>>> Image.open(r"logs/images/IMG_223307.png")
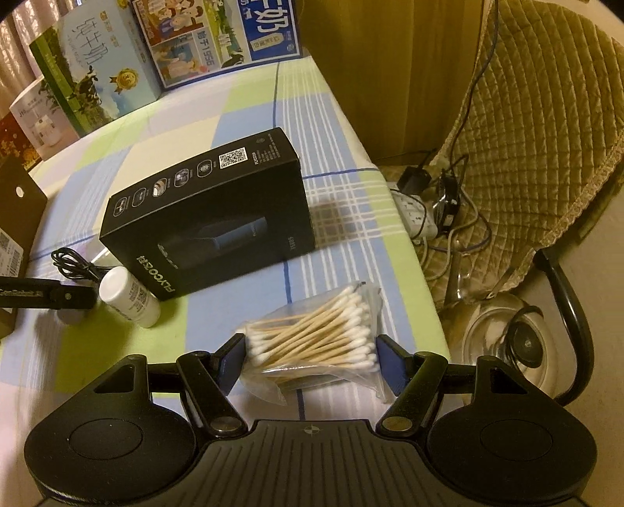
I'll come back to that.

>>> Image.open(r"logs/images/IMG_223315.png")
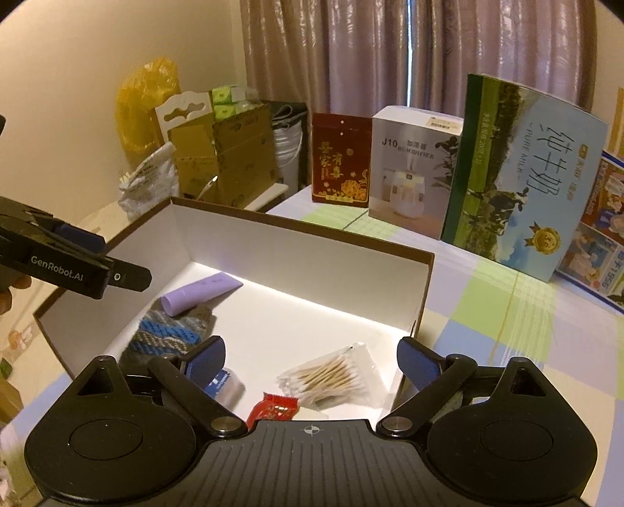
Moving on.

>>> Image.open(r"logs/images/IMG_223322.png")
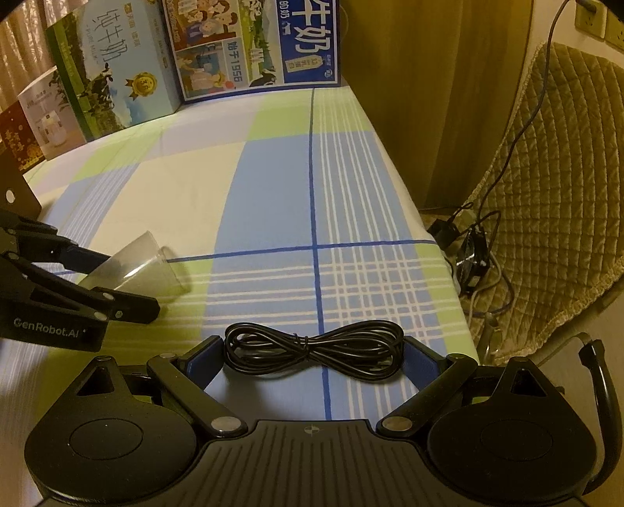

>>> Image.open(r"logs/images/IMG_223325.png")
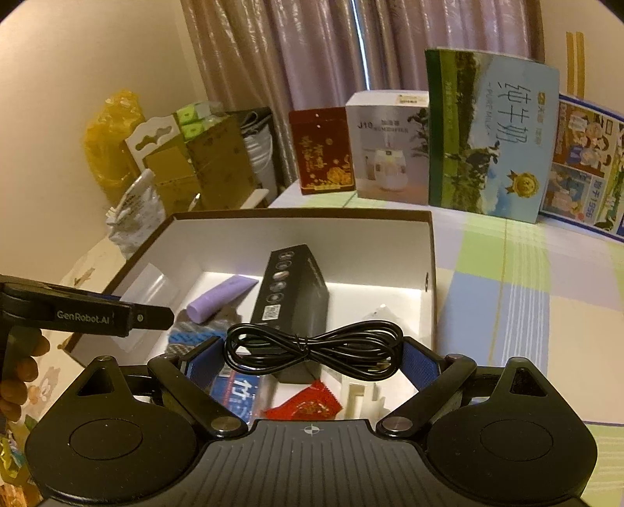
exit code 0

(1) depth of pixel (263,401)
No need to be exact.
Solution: 26cm
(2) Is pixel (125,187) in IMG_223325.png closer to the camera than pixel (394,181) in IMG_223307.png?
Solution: no
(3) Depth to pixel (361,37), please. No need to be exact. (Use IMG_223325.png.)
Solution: 96cm
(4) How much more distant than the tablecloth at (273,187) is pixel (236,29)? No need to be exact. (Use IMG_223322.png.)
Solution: 8cm
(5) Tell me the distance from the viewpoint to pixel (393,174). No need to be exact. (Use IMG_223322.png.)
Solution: 25cm
